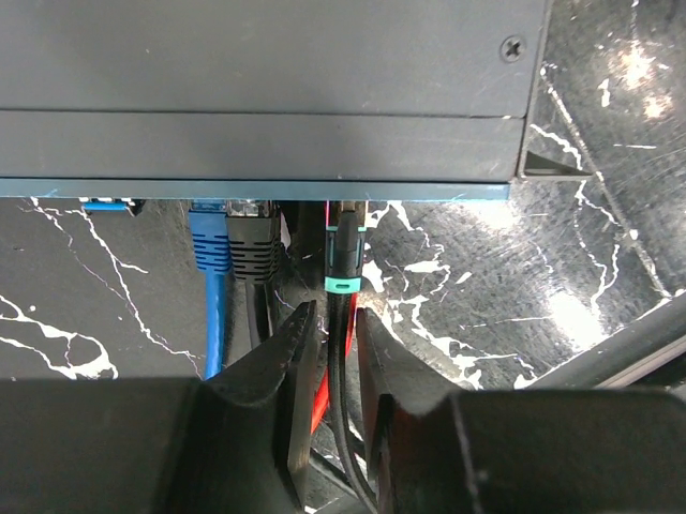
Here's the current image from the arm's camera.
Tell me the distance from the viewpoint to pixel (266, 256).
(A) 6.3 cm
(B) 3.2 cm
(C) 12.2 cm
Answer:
C
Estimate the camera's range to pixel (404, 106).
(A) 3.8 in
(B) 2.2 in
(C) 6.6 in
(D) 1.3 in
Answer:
A
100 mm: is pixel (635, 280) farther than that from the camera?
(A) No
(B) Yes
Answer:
B
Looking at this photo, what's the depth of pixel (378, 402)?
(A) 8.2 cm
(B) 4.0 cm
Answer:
A
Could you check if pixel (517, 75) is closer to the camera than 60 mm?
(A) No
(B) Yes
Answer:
A
